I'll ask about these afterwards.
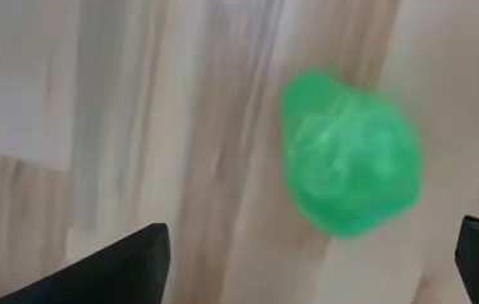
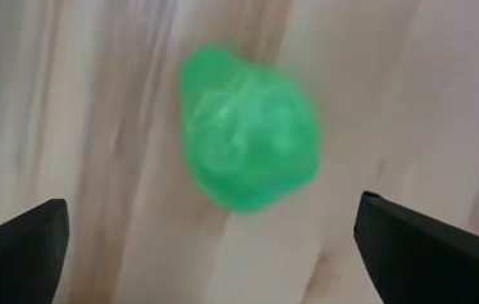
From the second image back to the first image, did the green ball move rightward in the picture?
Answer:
yes
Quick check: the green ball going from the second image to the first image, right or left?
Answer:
right
